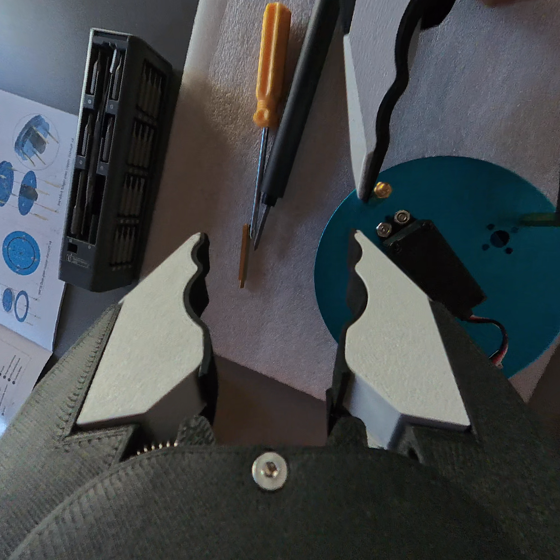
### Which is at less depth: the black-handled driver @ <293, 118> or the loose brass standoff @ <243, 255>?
The black-handled driver.

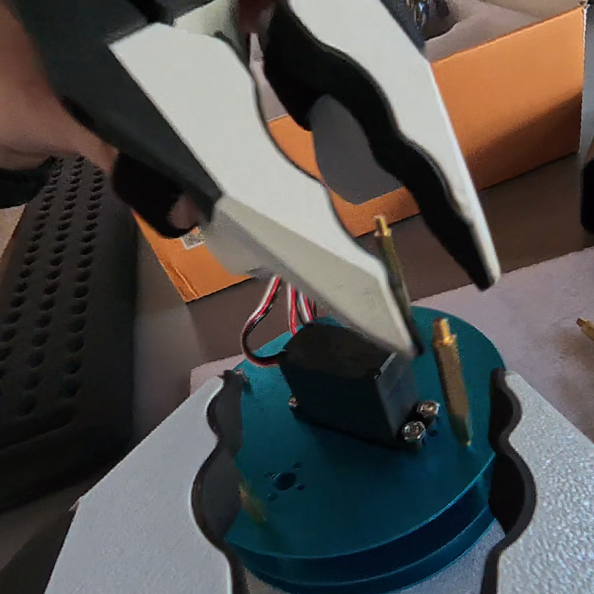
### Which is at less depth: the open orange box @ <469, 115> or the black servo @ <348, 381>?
The black servo.

